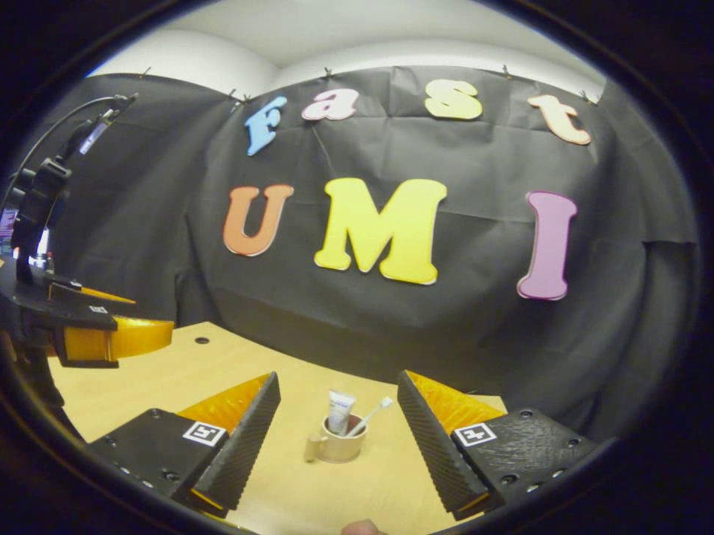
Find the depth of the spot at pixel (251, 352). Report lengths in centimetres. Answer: ~74.1 centimetres.
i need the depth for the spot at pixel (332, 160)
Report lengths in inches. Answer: ~32.5 inches.
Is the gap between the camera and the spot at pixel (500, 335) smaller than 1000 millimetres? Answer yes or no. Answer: Yes.
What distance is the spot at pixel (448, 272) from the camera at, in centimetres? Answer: ~61.4 centimetres.
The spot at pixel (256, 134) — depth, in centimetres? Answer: ~101.1 centimetres.
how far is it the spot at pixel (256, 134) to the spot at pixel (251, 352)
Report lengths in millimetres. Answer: ~1210 millimetres.
